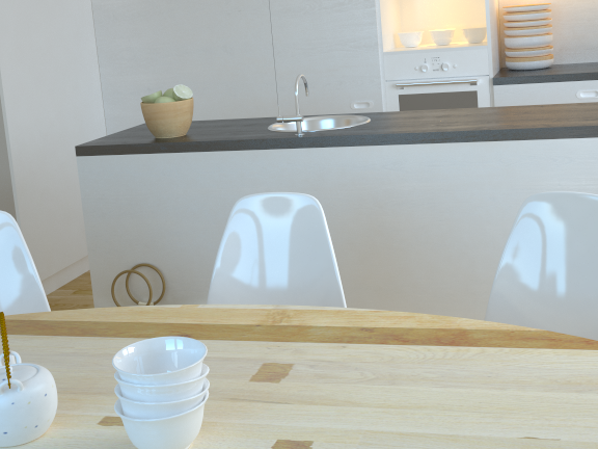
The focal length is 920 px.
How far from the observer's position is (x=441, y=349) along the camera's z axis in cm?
184

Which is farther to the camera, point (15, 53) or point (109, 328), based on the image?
point (15, 53)

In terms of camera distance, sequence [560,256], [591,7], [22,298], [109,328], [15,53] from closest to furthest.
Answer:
1. [109,328]
2. [560,256]
3. [22,298]
4. [15,53]
5. [591,7]

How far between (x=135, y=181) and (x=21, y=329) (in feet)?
4.53

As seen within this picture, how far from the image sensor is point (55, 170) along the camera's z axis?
4997 millimetres

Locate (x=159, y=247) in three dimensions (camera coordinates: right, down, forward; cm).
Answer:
(-53, 9, 354)

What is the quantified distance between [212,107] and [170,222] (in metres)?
1.89

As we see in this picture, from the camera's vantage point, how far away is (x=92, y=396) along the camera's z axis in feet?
5.82

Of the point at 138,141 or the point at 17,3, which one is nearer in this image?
the point at 138,141

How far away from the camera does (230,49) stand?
5.15m

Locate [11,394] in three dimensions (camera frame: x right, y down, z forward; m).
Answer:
(-0.47, 0.28, 1.56)

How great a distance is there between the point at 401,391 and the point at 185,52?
12.7 feet

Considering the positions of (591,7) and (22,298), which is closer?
(22,298)

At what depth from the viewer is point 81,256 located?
17.3 feet

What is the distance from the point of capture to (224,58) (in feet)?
17.0

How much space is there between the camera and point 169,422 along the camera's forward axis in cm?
147

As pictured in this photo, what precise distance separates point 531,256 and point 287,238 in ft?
2.21

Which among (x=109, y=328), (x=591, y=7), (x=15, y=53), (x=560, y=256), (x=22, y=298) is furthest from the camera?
(x=591, y=7)

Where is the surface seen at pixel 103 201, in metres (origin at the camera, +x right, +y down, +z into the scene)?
(-0.75, -0.09, 3.56)

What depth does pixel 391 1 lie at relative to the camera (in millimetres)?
5170

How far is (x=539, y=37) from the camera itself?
195 inches

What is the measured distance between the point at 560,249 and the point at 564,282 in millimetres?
80

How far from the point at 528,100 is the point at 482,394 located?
3.37m
